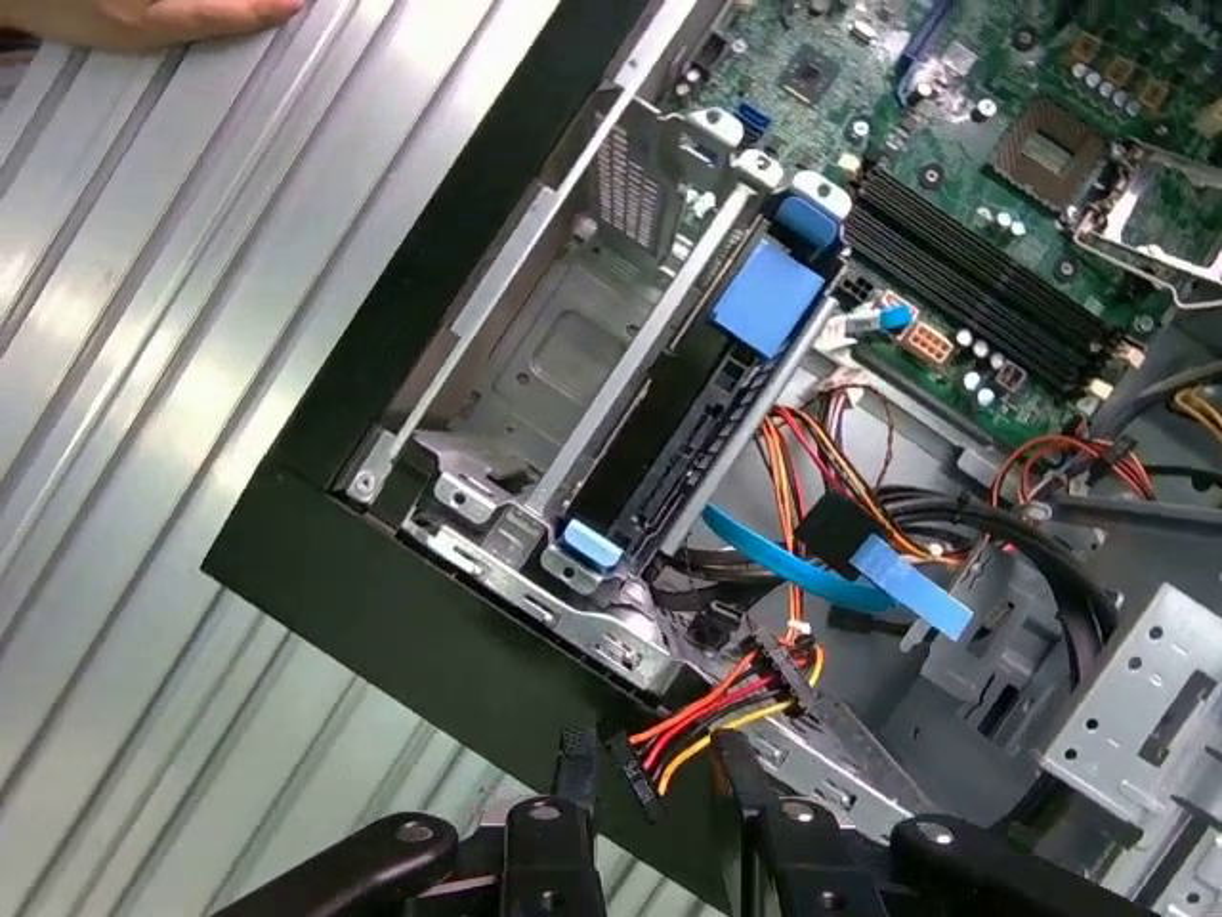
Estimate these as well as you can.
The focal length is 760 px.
From where the picture was taken, the motherboard is about 34.2 cm away.
Edge to edge, the small square chip at pixel 1051,153 spans 4.3 cm.
The real-world distance between the small square chip at pixel 1051,153 and the motherboard at pixel 978,125 is approximately 3.5 cm.
The small square chip at pixel 1051,153 lies at roughly 34.1 cm from the camera.
